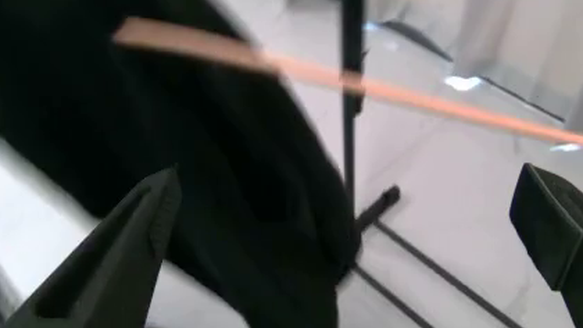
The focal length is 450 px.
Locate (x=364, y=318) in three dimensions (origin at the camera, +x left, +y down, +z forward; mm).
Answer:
(-180, 383, 1083)

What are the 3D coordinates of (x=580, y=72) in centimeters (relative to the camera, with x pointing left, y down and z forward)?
(-86.0, -27.0, 130.6)

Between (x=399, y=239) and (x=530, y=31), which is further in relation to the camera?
(x=530, y=31)

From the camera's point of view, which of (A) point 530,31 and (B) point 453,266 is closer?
(B) point 453,266

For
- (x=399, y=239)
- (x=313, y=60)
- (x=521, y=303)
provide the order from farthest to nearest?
(x=313, y=60) → (x=399, y=239) → (x=521, y=303)

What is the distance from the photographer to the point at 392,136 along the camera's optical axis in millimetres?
1470

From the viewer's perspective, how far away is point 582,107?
1.299m

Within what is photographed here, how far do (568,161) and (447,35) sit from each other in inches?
24.20

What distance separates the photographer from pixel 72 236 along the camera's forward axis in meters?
1.315

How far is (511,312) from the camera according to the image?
1052 millimetres

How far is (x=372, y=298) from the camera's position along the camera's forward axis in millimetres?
1115

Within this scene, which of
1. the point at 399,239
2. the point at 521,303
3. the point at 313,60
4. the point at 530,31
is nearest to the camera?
the point at 521,303

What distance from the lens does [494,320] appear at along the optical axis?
41.01 inches

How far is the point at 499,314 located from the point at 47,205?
4.317 ft

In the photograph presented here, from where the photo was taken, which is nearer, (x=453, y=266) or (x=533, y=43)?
(x=453, y=266)

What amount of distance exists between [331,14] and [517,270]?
1290 millimetres

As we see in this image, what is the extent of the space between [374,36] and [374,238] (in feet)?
3.039

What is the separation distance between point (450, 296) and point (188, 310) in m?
0.668

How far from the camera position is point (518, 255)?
1.148 metres

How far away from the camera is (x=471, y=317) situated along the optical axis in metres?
1.055

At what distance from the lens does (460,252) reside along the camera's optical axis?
1.174 meters

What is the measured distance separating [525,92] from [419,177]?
1.619 feet

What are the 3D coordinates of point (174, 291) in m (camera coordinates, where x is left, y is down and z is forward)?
(0.308, 0.337, 1.184)
